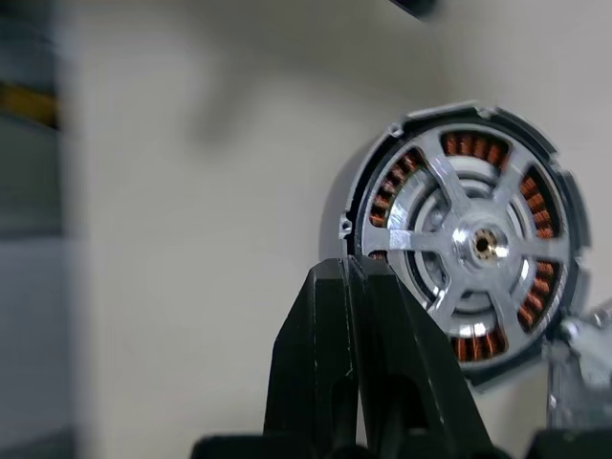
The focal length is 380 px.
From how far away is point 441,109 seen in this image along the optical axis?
0.464ft

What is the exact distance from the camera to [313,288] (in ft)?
0.258

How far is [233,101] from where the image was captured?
0.451 ft

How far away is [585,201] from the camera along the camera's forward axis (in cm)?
16.8

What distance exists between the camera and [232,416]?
0.130m

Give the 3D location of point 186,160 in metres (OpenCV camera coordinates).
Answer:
(-0.040, -0.025, 0.133)

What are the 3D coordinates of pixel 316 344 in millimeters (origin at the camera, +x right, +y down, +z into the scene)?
(3, 20, 65)

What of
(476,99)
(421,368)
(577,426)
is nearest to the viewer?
(421,368)

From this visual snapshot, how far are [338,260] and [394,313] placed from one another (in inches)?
1.90

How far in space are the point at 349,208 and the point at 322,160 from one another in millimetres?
24

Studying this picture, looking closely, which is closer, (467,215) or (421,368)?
(421,368)

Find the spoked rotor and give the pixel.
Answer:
[477, 244]

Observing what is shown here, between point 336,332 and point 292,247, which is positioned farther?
point 292,247

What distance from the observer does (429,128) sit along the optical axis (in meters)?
0.138

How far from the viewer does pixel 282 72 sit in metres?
0.142

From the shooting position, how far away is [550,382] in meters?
0.141

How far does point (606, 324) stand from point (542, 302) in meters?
0.023

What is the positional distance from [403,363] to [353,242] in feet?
0.250
